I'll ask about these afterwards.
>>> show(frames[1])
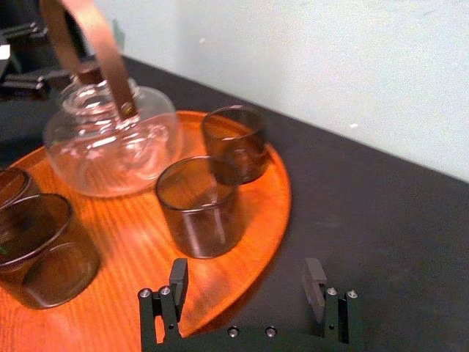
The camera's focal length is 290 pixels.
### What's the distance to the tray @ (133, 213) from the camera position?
29.3 centimetres

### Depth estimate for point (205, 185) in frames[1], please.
26.9 centimetres

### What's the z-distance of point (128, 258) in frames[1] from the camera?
25.1 centimetres

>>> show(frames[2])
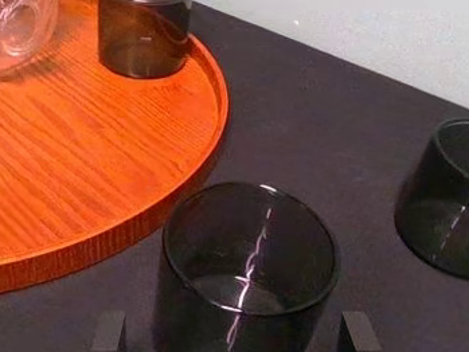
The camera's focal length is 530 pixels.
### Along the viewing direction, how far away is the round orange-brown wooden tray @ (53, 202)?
27.2 centimetres

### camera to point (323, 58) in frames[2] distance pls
47.1 centimetres

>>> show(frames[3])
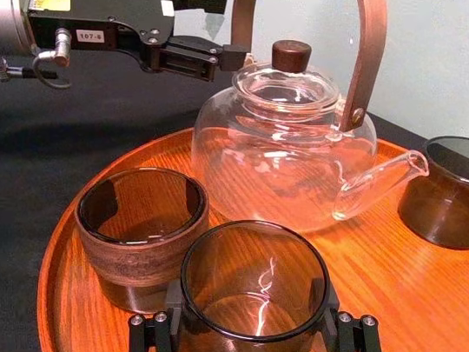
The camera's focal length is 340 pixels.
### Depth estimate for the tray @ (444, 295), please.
21.4 centimetres

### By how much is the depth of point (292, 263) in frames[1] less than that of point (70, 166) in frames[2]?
5.7 centimetres

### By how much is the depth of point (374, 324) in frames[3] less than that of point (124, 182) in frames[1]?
13.9 centimetres

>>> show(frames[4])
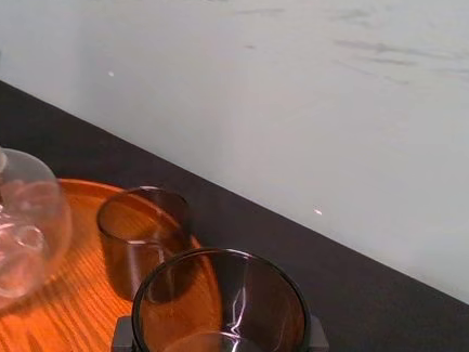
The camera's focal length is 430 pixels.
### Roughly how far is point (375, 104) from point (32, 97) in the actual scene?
56.3 centimetres

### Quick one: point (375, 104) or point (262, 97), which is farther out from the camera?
Point (262, 97)

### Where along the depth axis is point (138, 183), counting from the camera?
46.1 centimetres

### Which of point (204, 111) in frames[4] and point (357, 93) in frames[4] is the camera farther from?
Point (204, 111) in frames[4]

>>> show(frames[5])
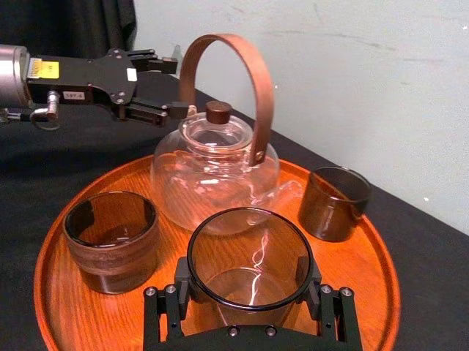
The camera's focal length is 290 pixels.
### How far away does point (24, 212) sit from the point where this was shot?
31.9 centimetres

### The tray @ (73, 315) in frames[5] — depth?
22.6 centimetres

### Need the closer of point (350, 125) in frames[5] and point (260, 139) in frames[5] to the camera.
Point (260, 139) in frames[5]

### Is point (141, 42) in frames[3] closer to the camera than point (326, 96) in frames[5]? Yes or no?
Yes

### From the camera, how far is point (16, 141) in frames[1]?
44.2 centimetres

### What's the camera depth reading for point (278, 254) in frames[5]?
19.1 centimetres

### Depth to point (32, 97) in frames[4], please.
68.2 centimetres

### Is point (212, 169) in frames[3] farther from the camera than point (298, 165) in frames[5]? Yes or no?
No

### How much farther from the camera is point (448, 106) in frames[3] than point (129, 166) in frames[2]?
9.0 centimetres

